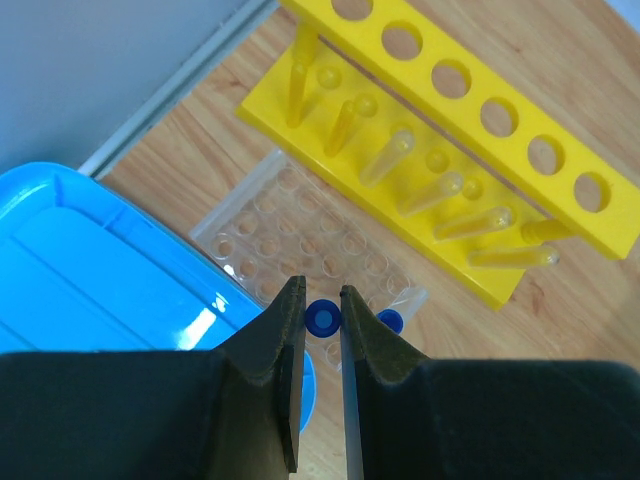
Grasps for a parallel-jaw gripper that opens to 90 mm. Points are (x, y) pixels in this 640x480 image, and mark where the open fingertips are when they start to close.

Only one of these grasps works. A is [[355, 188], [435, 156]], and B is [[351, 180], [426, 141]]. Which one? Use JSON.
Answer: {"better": "B", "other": "blocked"}

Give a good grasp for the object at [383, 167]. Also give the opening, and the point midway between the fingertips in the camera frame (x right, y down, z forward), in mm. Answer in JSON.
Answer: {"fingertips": [[365, 136], [407, 179]], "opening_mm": 35, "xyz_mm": [35, -49, 224]}

